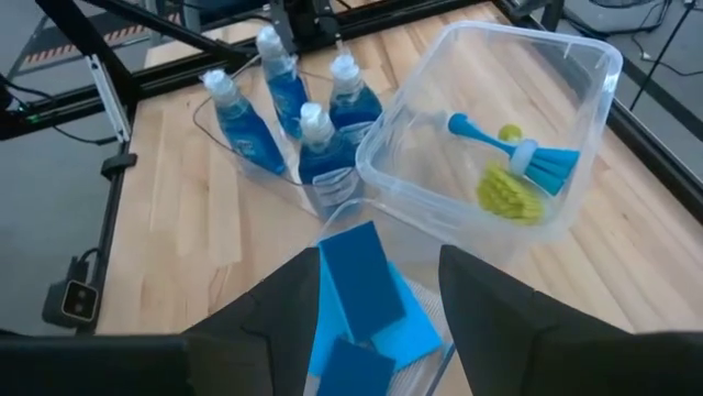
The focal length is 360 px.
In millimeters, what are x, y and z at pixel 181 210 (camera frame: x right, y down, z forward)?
(-247, 15, 530)

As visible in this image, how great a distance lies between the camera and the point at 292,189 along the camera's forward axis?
1.697 ft

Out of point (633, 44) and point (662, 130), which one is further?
point (633, 44)

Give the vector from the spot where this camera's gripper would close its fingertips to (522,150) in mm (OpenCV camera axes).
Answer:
(132, -59, 181)

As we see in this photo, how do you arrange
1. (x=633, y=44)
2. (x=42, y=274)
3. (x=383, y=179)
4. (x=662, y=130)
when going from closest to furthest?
1. (x=383, y=179)
2. (x=662, y=130)
3. (x=42, y=274)
4. (x=633, y=44)

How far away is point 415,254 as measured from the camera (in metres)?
0.431

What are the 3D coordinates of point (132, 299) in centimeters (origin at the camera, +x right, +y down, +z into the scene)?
(-28.1, 12.9, 46.1)

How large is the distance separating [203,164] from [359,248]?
34.6 cm

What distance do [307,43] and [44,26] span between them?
3.471 metres

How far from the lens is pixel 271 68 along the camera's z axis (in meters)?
0.470

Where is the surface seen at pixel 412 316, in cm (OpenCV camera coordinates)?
(6.7, 12.1, 37.2)

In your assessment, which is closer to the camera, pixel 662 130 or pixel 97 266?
pixel 97 266

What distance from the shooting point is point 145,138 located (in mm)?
638

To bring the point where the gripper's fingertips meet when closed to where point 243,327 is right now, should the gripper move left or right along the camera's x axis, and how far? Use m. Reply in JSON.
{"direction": "left", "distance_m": 0.028}

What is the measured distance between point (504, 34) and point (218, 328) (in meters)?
0.452

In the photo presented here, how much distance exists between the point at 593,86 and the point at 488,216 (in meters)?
0.214

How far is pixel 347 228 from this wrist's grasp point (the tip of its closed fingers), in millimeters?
358

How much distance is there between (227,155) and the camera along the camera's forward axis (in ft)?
1.896

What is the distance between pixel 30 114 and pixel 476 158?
84.3cm

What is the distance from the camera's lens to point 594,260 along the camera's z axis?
393mm

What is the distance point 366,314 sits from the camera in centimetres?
34.8

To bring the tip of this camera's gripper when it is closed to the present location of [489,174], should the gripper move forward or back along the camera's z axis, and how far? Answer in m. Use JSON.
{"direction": "forward", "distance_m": 0.195}

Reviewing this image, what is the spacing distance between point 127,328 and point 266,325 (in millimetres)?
480

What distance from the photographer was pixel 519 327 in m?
0.065

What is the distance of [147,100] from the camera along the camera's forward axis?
0.699 meters

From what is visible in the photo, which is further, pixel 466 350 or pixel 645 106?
pixel 645 106

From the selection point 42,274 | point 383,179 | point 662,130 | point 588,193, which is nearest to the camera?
point 383,179
